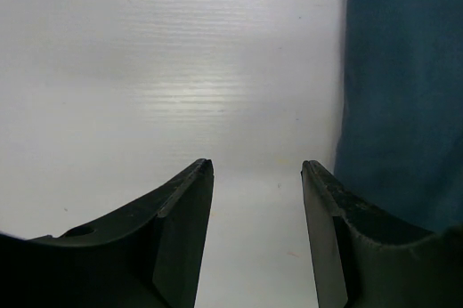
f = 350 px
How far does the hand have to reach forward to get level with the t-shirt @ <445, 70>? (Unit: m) Estimated 0.071 m.
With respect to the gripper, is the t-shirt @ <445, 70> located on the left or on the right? Looks like right.
